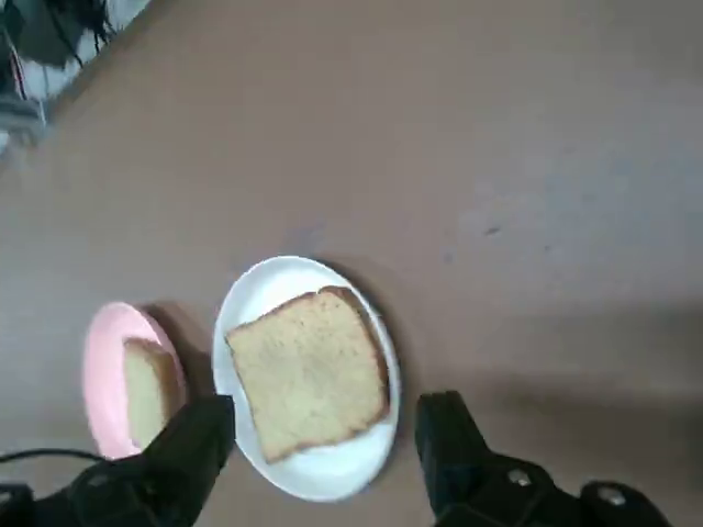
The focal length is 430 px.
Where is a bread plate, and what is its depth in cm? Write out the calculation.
Location: (323, 472)
Endpoints: (264, 260), (353, 494)
Size in pixels = sqrt((353 - 264)**2 + (494 - 260)**2) = 250 px
True size ~ 18.3 cm
Depth = focal length * true size / size in pixels = 430 * 18.3 / 250 = 31.5 cm
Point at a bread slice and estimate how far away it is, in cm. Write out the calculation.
Location: (309, 359)
Endpoints: (290, 301), (335, 443)
Size in pixels = sqrt((335 - 290)**2 + (443 - 301)**2) = 149 px
True size ~ 10.6 cm
Depth = focal length * true size / size in pixels = 430 * 10.6 / 149 = 30.6 cm
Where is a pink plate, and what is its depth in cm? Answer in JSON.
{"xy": [118, 321], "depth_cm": 48.4}
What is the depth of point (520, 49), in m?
0.237
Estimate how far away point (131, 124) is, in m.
0.485
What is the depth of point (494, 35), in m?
0.245
